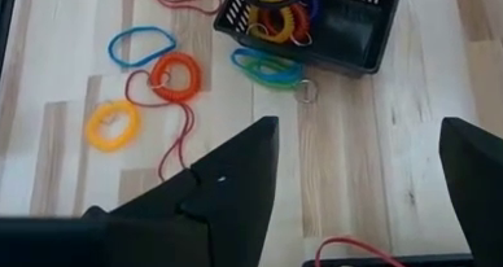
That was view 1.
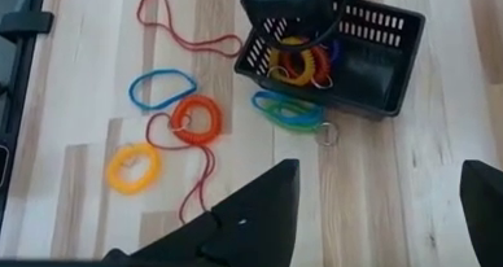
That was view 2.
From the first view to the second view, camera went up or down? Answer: Up.
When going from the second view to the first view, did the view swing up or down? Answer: Down.
